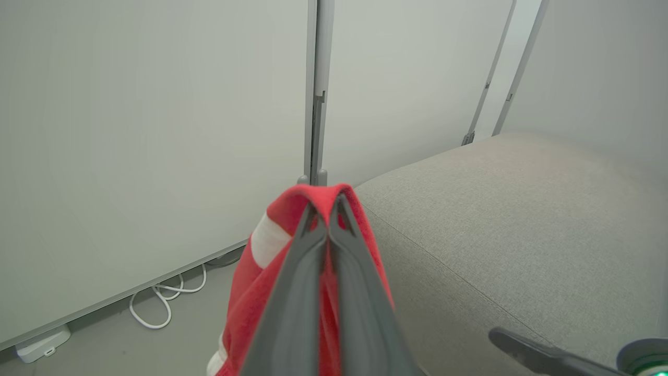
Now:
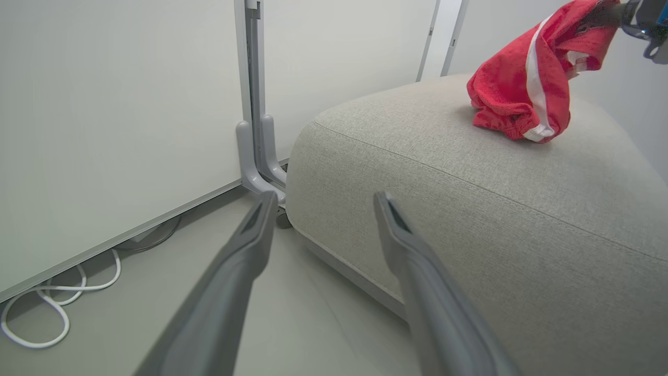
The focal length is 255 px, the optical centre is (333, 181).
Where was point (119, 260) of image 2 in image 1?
[205, 272]
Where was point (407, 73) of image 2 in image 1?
[460, 124]
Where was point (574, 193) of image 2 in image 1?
[537, 298]
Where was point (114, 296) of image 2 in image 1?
[200, 299]
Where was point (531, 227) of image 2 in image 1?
[495, 319]
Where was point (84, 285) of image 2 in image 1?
[182, 287]
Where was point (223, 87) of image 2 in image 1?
[292, 153]
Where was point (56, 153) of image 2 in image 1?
[182, 202]
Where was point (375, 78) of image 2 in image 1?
[424, 131]
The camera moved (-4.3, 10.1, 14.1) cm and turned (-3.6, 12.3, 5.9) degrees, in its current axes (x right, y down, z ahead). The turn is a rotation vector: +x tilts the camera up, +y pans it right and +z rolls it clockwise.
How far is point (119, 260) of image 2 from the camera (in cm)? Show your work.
Match in image 1: (205, 272)
Lens distortion: too large to triangulate
Depth by eye ≈ 53.8 cm
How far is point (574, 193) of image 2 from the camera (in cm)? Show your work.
Match in image 1: (537, 298)
Lens distortion: too large to triangulate
Depth by eye ≈ 26.8 cm
